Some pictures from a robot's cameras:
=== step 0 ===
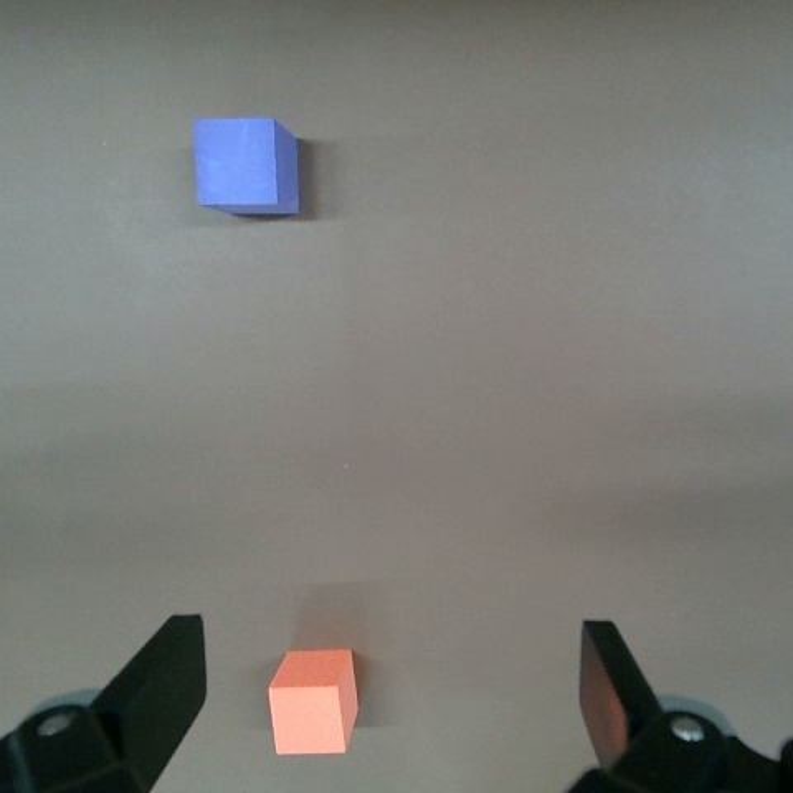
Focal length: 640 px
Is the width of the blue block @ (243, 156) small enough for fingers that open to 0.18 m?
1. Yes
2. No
1
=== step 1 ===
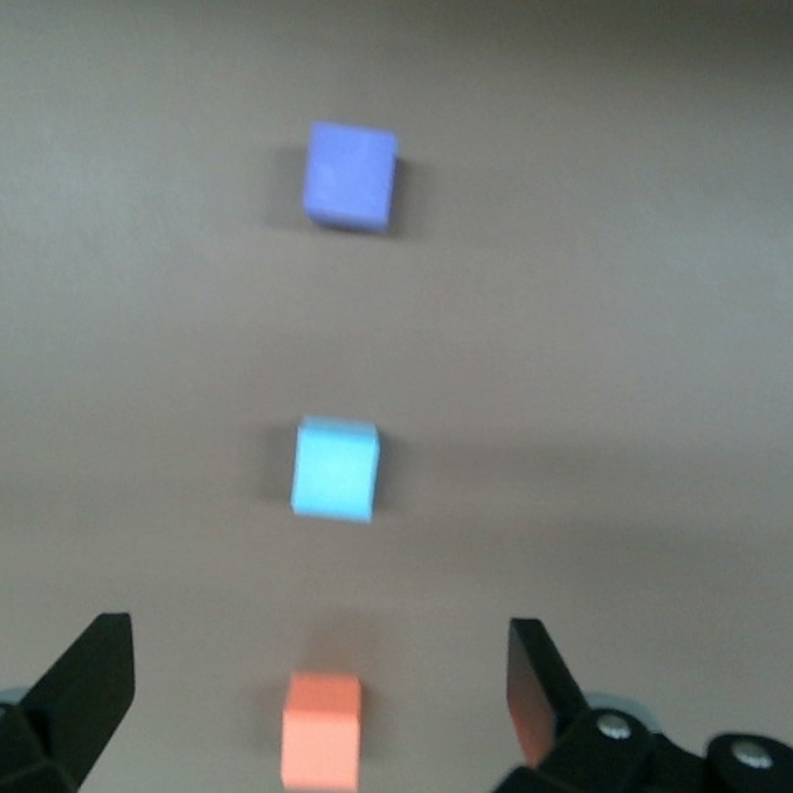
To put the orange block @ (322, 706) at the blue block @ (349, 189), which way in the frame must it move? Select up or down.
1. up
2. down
1
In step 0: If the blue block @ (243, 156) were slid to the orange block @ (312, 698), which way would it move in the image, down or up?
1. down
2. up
1
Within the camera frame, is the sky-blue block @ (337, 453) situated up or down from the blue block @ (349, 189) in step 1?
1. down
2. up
1
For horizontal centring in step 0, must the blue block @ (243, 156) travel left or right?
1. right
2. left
1
